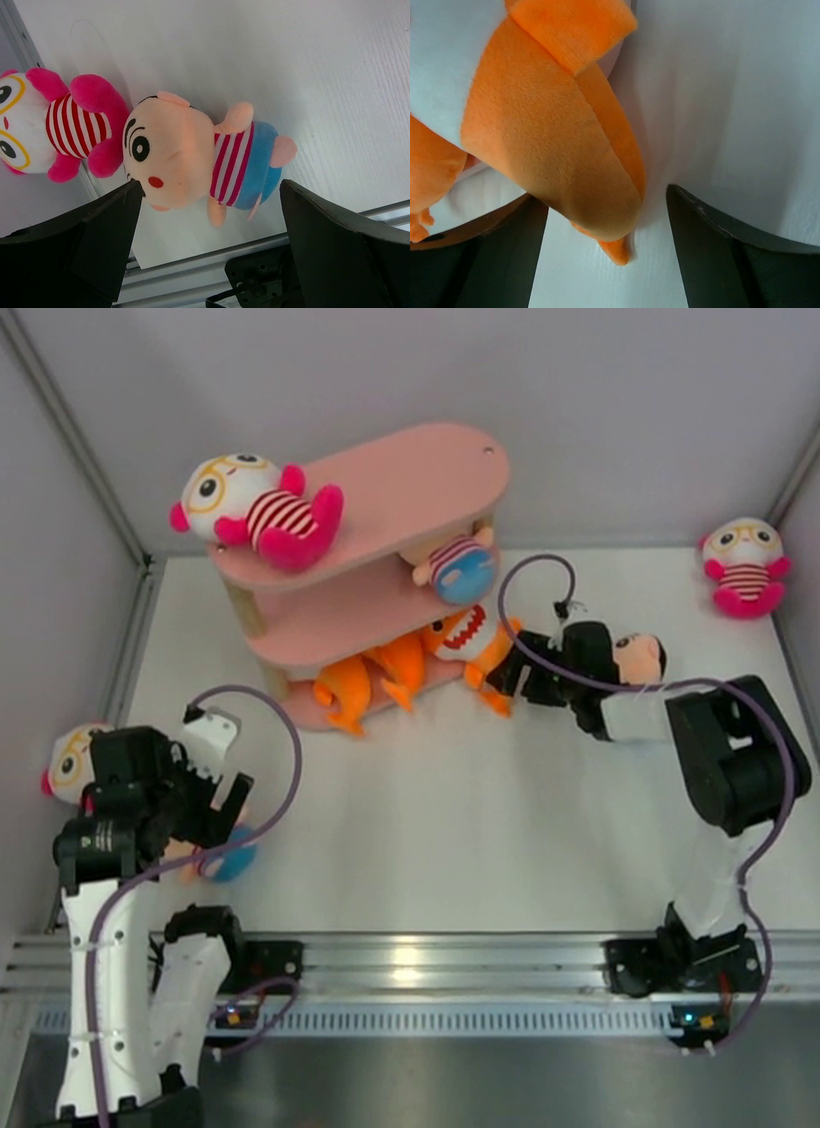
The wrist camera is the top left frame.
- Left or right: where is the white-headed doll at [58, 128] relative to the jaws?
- left
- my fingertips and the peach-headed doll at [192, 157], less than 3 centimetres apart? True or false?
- false
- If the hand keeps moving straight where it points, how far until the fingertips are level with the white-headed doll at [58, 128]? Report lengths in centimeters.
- approx. 11.7 centimetres
